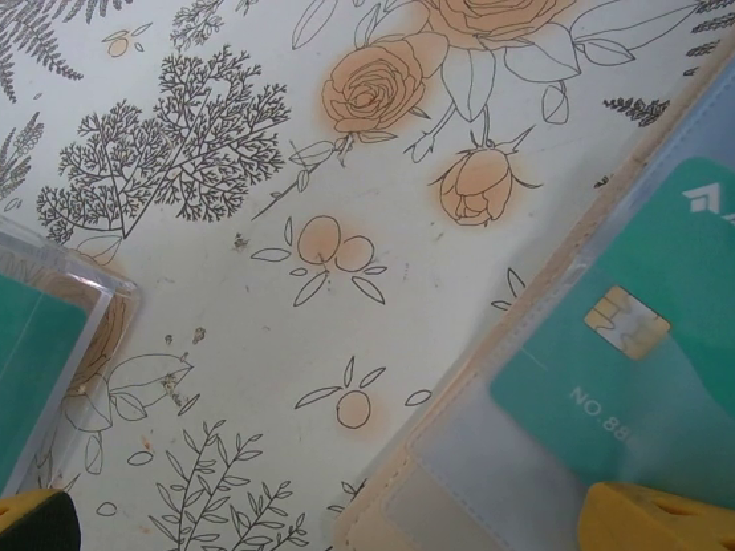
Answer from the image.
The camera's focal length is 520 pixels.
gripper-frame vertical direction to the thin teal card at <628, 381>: up
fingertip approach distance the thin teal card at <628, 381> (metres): 0.011
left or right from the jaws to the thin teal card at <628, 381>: right
